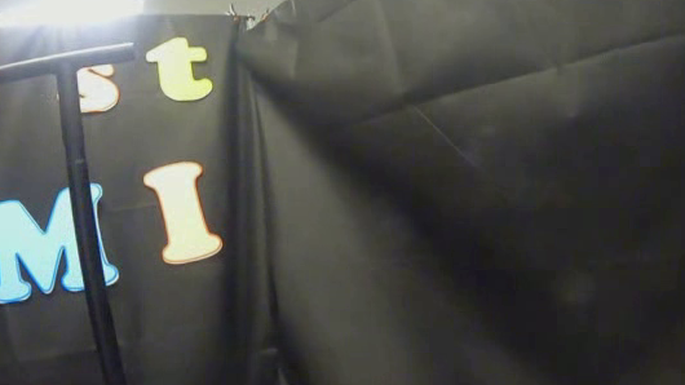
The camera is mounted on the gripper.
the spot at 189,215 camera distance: 1045 mm
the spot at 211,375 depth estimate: 978 mm
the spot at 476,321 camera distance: 711 mm
